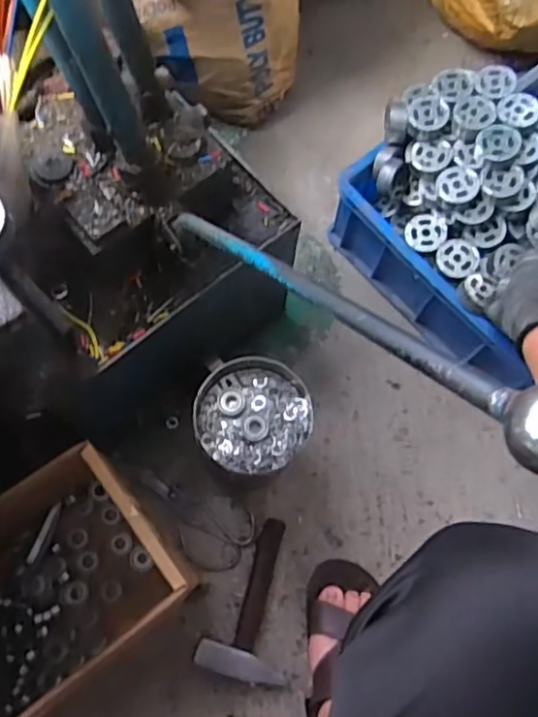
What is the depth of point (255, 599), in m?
0.770
